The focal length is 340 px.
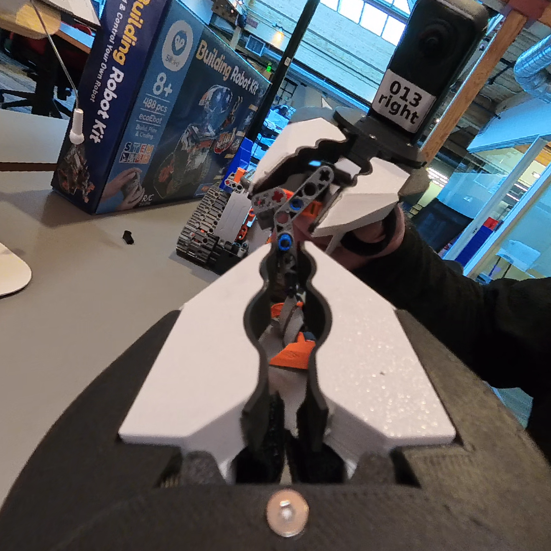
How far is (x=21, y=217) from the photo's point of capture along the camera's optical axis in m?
0.318

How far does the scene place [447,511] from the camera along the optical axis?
4.8 centimetres

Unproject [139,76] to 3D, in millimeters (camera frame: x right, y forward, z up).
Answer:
(-124, 320, 184)

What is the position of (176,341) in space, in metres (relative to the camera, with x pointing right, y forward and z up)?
(-0.024, 0.085, -0.017)

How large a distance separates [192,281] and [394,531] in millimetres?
336

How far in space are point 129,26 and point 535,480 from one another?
398 mm

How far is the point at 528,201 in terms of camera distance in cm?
369.2

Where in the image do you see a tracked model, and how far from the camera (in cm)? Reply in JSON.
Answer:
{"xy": [212, 230], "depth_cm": 38.6}

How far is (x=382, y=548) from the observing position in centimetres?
4.5

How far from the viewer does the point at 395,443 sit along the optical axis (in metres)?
0.061

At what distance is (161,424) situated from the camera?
0.216 ft

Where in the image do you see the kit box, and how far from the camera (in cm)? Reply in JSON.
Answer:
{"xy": [149, 90], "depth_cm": 33.8}

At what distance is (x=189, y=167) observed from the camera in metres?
0.501

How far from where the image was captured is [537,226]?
3.622m
